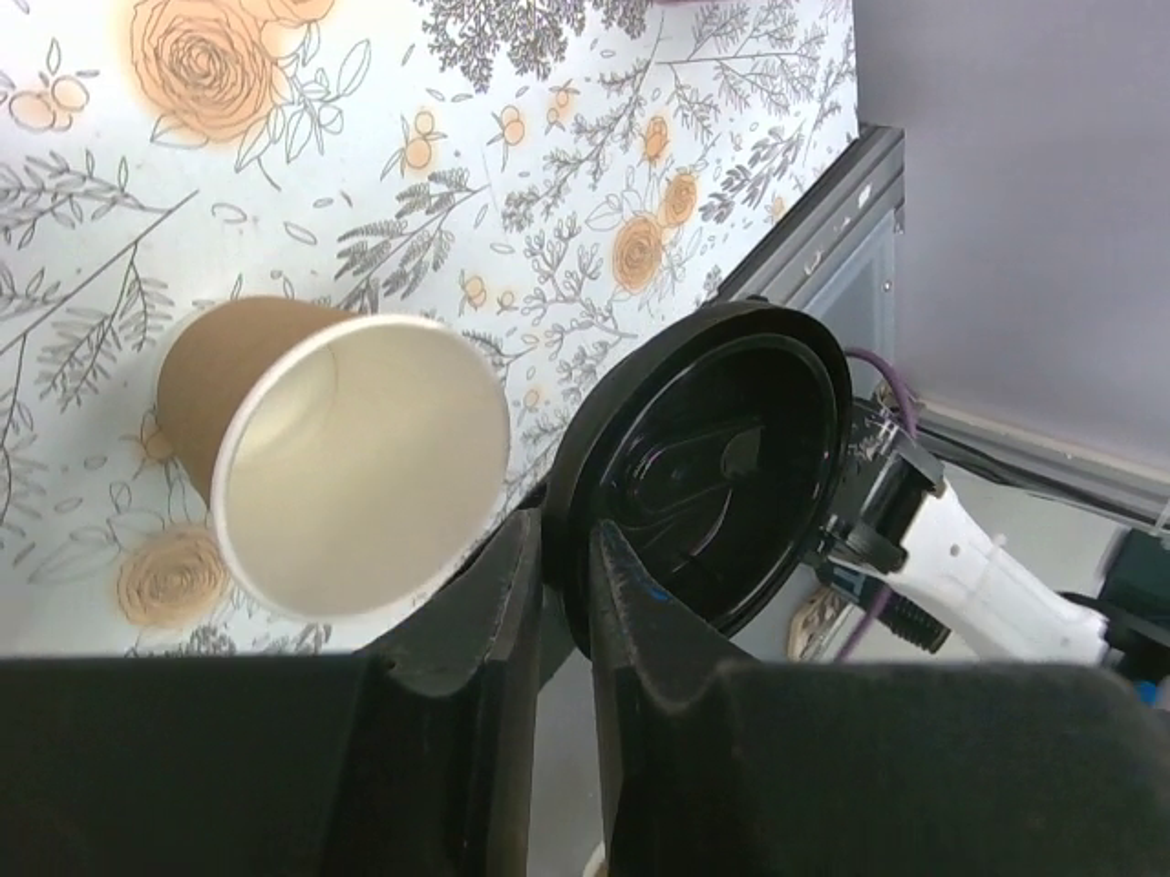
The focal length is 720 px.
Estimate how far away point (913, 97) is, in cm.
51.1
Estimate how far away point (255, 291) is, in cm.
24.4
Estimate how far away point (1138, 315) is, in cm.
51.3
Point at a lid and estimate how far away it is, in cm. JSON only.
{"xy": [708, 443], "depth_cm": 17.3}
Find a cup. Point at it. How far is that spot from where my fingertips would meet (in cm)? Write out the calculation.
Where the fingertips would meet: at (564, 532), depth ~ 14.9 cm
Cup: at (339, 439), depth ~ 26.9 cm
Ahead = object depth - fingertip depth = 26.9 - 14.9 = 12.0 cm
Right of the fingertips ~ -8.5 cm
Down from the fingertips ~ -2.0 cm
Distance = sqrt(ahead**2 + right**2 + down**2) = sqrt(12.0**2 + (-8.5)**2 + (-2.0)**2) = 14.8 cm
